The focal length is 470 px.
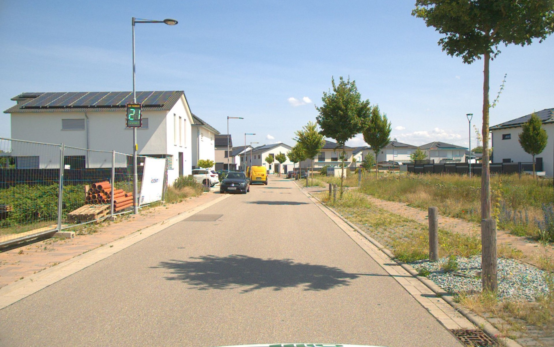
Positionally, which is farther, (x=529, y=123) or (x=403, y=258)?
(x=529, y=123)

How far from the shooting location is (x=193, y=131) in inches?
1876

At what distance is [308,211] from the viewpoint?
17802mm

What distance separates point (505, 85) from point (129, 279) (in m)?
5.90

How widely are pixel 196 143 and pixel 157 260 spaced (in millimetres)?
40315

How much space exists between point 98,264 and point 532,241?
8136 millimetres

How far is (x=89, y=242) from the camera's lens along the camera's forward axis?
983 centimetres

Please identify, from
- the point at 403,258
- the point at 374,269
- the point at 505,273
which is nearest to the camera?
the point at 505,273

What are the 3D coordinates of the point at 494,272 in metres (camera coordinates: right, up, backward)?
(2.59, -1.17, -5.65)

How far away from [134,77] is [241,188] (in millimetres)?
16241

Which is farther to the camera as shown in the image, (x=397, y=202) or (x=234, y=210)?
(x=397, y=202)

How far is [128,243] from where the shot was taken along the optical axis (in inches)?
390

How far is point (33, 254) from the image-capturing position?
8.35 m

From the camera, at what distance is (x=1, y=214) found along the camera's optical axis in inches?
1005

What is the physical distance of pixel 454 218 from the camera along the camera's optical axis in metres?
13.7

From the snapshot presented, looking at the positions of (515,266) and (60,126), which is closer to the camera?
(515,266)

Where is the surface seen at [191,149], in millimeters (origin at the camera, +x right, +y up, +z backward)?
(-9216, 2008, -47555)

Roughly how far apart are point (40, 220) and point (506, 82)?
24.8 m

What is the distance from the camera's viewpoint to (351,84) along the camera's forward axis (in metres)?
22.8

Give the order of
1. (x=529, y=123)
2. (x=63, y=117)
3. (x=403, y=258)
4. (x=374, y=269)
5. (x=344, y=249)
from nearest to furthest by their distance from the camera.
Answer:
(x=374, y=269) → (x=403, y=258) → (x=344, y=249) → (x=63, y=117) → (x=529, y=123)

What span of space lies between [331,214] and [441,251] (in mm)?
8449

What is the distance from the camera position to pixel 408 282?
662 centimetres

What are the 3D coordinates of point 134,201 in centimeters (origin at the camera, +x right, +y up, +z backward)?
(-508, -102, -1611)
